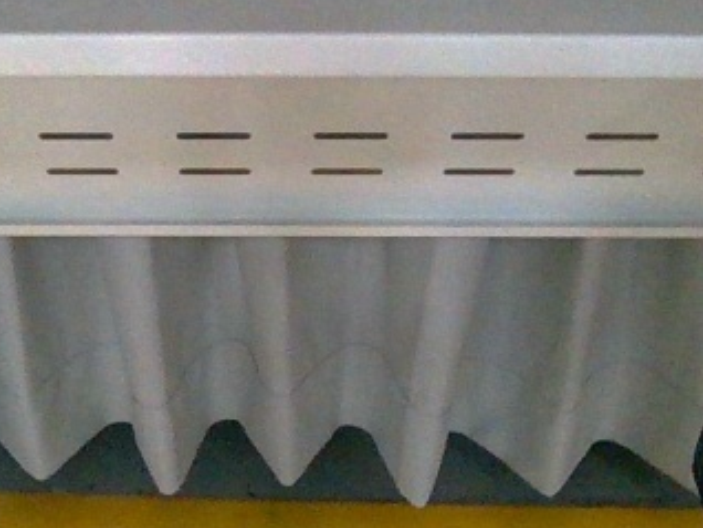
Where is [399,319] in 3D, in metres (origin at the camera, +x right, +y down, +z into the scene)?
(0.037, 0.044, 0.724)

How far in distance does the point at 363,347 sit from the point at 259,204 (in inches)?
8.57

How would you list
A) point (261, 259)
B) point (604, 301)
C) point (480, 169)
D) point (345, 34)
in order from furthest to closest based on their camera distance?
1. point (604, 301)
2. point (261, 259)
3. point (480, 169)
4. point (345, 34)

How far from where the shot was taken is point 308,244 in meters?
0.69

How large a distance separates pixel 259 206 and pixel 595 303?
29.9cm

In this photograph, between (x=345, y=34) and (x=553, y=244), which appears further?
(x=553, y=244)

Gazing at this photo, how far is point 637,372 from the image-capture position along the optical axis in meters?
0.78

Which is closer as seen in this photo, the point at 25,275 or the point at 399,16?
the point at 399,16

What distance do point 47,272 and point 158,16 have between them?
36.8 centimetres

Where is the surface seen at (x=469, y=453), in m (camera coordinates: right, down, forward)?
(0.112, 0.183, 0.875)

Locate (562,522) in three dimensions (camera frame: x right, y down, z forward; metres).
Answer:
(0.193, 0.239, 0.849)

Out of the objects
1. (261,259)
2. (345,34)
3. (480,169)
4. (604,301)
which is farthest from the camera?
(604,301)

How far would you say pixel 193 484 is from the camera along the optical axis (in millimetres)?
837

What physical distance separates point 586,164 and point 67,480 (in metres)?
0.56

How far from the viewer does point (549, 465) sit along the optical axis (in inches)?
31.25

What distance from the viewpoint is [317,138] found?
543 millimetres

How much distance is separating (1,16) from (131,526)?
56.2cm

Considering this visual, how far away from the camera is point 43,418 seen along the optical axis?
72.9 cm

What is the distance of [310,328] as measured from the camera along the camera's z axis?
0.73 m

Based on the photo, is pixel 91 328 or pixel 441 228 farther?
pixel 91 328

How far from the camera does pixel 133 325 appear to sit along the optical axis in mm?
656

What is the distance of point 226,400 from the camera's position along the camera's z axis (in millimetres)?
774

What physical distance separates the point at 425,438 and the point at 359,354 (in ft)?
0.29
